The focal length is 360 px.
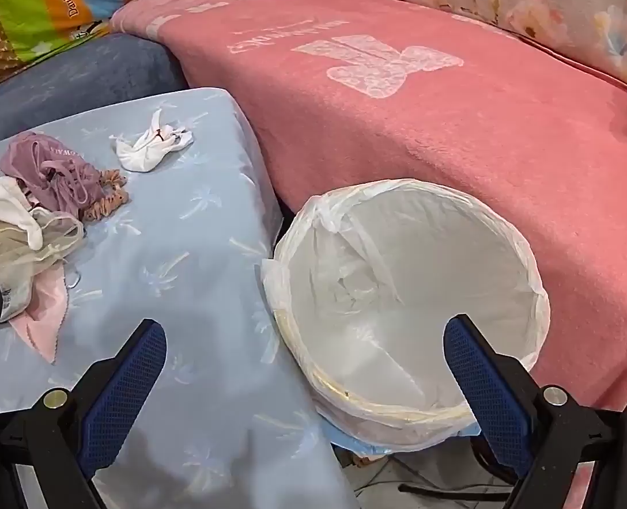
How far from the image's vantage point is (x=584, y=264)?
287mm

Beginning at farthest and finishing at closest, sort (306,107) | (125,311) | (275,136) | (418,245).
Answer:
(275,136) → (306,107) → (418,245) → (125,311)

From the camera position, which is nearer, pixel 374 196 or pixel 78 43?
pixel 374 196

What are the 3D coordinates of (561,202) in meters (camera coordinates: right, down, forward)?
(0.274, -0.051, 0.322)

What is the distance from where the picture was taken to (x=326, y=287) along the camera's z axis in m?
0.419

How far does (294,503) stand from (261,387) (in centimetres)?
8.8

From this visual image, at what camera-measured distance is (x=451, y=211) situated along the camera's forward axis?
365 millimetres

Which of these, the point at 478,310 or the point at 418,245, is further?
the point at 418,245

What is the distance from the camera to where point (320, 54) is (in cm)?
51.3

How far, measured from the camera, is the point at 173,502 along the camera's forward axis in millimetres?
183

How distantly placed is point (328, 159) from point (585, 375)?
0.448m

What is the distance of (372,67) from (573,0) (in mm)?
613

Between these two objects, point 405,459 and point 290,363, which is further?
point 405,459

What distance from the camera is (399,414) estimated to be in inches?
8.53

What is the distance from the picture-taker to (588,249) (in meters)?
0.288

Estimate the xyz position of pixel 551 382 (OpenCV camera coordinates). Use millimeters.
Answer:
(296, 166, 354)

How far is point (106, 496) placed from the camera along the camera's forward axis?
0.177 m

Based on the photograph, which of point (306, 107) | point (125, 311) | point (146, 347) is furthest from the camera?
point (306, 107)

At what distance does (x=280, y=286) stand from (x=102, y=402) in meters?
0.209

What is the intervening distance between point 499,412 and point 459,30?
873mm

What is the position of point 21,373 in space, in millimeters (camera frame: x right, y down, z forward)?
(-253, 112, 221)

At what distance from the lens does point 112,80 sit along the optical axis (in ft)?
2.186

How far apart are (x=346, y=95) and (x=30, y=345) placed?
462mm
